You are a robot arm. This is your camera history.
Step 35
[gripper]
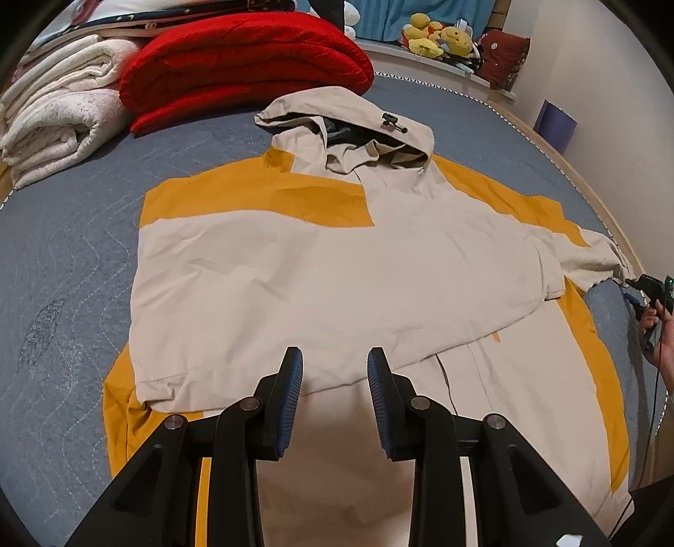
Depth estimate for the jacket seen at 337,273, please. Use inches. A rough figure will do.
9
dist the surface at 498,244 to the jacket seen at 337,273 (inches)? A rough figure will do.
9
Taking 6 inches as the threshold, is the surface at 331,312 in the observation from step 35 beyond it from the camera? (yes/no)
Yes.
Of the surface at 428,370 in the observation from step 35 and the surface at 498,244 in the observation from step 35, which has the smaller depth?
surface at 428,370 in the observation from step 35
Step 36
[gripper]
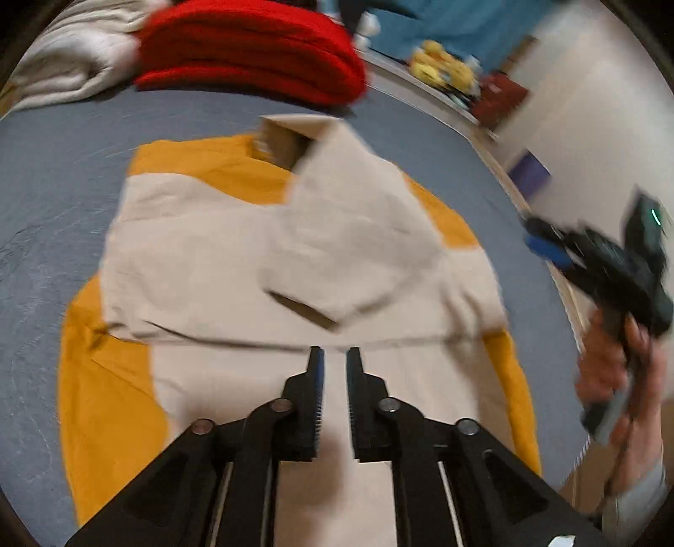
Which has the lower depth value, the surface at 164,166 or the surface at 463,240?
surface at 164,166
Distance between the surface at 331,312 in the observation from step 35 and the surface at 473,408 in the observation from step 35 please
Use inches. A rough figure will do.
6
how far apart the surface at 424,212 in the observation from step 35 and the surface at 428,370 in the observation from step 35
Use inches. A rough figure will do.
8
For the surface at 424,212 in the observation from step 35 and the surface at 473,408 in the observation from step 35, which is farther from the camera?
surface at 424,212 in the observation from step 35
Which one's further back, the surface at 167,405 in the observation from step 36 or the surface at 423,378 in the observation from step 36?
surface at 423,378 in the observation from step 36
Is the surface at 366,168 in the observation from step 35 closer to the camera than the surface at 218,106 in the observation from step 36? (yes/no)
Yes.
